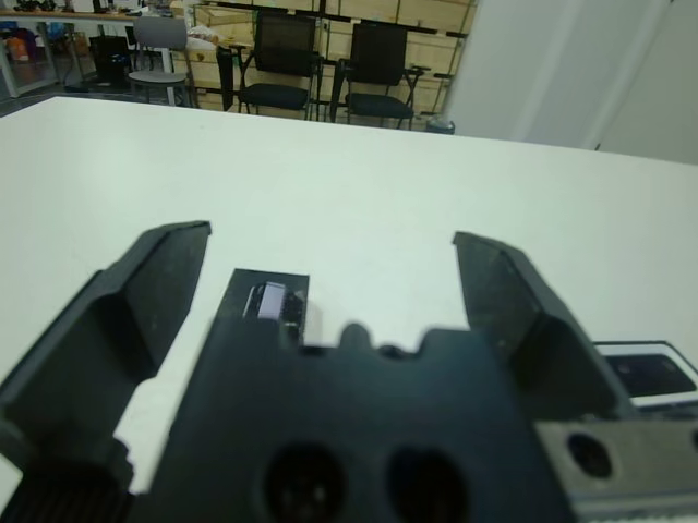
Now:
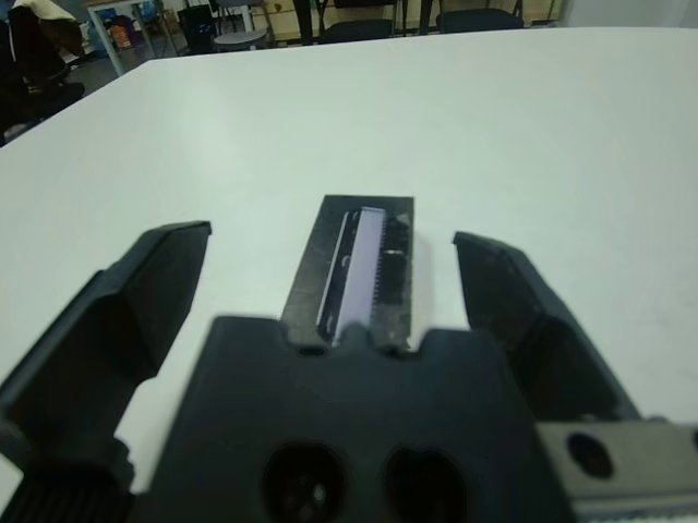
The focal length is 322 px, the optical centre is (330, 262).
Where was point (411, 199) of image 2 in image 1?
[307, 277]
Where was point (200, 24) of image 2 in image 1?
[113, 54]
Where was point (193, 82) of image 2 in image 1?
[105, 127]
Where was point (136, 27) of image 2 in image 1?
[39, 43]
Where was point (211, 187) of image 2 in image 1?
[120, 246]
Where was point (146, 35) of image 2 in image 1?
[49, 53]
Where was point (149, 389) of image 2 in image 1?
hidden
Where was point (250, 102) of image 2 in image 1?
[167, 160]
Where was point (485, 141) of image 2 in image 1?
[369, 226]
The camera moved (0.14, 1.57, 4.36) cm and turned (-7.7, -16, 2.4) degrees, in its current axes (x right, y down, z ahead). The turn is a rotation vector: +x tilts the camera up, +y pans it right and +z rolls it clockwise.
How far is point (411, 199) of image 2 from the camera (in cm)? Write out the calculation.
Same point in image 1: (307, 277)
Lens distortion: small
Without the rotation = (307, 277) rotated by (7.7, 16, -2.4) degrees = (398, 232)
Shift in y = 232 − 199 = 33 px
Pixels from centre = 232 − 262 = -30 px
Depth = (focal length × move down − pixels from centre × move ahead) / shift = (322 × 1.57 − (-30) × 4.36) / 33 = (505.54 − (-130.8)) / 33 = 636.34 / 33 = 19.3 cm
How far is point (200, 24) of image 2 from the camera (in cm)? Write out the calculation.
Same point in image 1: (113, 54)
Lens distortion: small
Without the rotation = (113, 54) rotated by (7.7, 16, -2.4) degrees = (204, 30)
Shift in y = 30 − 24 = 6 px, too small to triangulate
Depth by eye ≈ 308.7 cm
